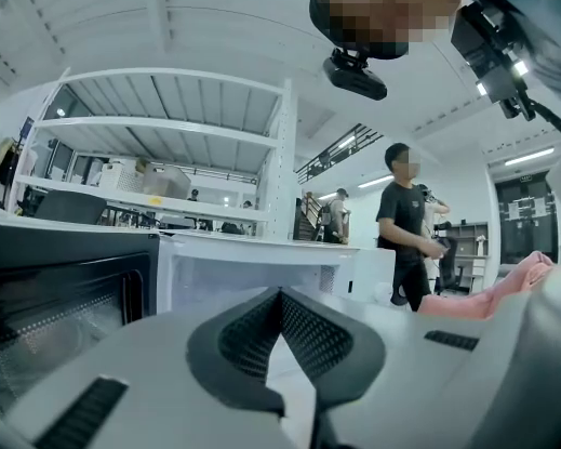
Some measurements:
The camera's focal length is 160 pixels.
Q1. is the spot at pixel x=292, y=89 further away than 3 m from cam
A1. No

Q2. Which one is closer to the lens, the spot at pixel x=389, y=77 or the spot at pixel x=422, y=128, in this image?
A2. The spot at pixel x=389, y=77

Q3. Estimate how far from the lens the spot at pixel x=414, y=142 is.
A3. About 2.25 m

Q4. How far is the spot at pixel x=194, y=202 from me, looking through this camera?
A4. About 0.71 m

Q5. Let me check the distance from the spot at pixel x=422, y=128 to the spot at pixel x=194, y=202.
A5. About 3.56 m

